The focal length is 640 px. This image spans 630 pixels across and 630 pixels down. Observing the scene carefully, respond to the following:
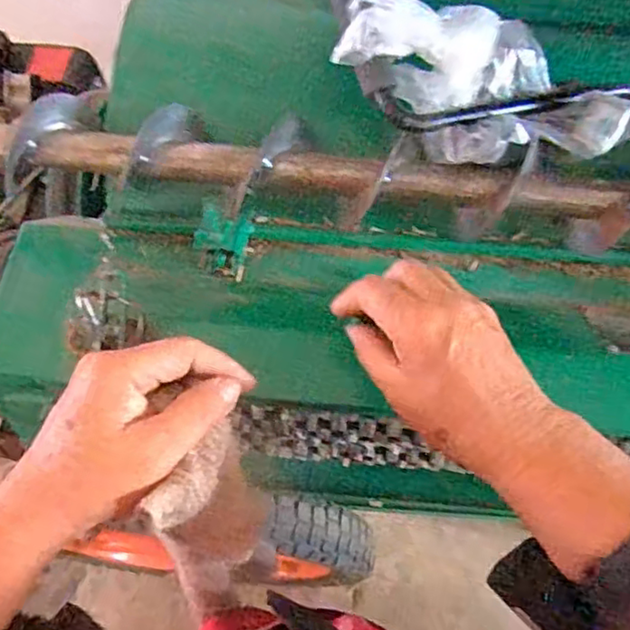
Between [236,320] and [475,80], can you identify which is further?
[236,320]

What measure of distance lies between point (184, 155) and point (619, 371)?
35.0 cm

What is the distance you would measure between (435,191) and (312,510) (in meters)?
0.538

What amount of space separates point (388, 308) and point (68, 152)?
0.256 meters

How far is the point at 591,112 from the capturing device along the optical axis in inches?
16.28

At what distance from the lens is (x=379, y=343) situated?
0.351 meters

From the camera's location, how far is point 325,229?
1.606 feet

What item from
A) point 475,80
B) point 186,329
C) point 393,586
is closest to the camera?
point 475,80

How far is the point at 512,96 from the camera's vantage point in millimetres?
428

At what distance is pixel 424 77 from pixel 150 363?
253 mm

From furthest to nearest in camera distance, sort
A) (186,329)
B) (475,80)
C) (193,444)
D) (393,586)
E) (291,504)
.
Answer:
(393,586)
(291,504)
(186,329)
(475,80)
(193,444)

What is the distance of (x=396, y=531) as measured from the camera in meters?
1.295

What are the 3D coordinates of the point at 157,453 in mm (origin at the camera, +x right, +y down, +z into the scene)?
(-75, 66, 303)

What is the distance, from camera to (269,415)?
0.500 meters

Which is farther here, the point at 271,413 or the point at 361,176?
the point at 271,413

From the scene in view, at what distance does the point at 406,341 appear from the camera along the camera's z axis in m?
0.326

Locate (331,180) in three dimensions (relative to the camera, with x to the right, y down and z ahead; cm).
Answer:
(1.1, -9.1, 43.0)

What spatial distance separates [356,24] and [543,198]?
0.587ft

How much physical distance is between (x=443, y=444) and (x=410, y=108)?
221 mm

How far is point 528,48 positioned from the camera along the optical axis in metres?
0.421

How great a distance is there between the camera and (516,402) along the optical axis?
0.311 meters

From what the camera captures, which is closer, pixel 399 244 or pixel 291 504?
pixel 399 244

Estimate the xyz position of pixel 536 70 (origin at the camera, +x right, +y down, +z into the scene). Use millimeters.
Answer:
(147, -163, 426)
